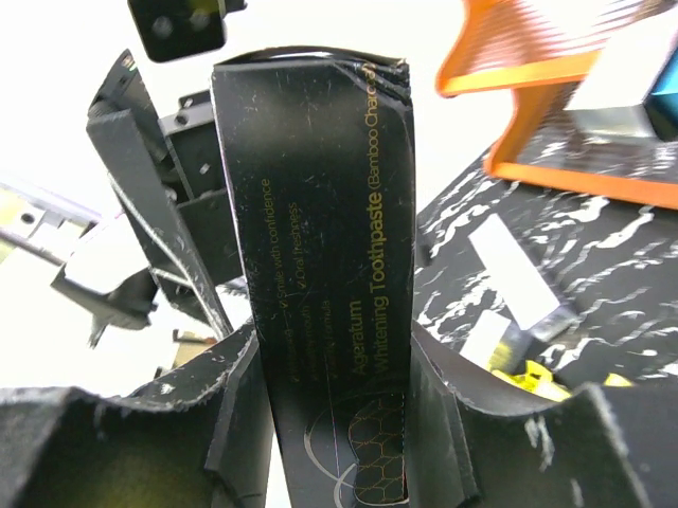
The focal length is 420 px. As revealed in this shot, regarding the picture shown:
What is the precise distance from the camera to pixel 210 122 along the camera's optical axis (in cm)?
21.9

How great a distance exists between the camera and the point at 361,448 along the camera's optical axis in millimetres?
110

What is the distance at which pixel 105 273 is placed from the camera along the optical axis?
0.450 meters

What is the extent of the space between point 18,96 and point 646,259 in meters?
0.890

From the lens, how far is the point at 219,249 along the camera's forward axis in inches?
9.15

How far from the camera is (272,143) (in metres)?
0.080

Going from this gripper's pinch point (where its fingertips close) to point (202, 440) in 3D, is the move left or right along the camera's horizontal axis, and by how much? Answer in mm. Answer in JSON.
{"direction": "left", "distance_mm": 17}

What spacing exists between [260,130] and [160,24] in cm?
16.1

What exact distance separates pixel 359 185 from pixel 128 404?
0.057 metres

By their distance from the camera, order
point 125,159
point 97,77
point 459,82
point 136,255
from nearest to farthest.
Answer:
point 125,159, point 136,255, point 459,82, point 97,77

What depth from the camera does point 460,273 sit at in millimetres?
588

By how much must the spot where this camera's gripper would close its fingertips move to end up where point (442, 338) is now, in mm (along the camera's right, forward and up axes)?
(136, 411, -88)

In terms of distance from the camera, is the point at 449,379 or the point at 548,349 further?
the point at 548,349

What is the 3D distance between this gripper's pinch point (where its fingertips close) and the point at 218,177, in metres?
0.123

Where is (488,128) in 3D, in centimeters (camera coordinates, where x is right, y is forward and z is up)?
(24.8, 70.2, 22.1)

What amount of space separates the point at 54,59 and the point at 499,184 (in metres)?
0.694

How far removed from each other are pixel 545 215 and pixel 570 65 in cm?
20.4

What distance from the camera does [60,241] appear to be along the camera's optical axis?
0.821m

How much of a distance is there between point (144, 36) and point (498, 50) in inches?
15.86

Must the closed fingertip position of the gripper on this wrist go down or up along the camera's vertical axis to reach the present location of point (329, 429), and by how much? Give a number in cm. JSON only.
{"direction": "down", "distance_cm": 2.5}

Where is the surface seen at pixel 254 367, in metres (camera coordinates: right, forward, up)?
(-0.019, 0.088, -0.023)

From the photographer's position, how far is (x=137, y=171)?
187mm

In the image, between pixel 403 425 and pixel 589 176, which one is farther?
pixel 589 176

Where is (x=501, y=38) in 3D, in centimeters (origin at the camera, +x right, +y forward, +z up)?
(18.1, 47.0, 25.2)

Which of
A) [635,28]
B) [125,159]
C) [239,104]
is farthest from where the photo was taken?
[635,28]

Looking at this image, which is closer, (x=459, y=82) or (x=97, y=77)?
(x=459, y=82)

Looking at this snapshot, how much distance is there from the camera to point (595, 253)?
0.430 meters
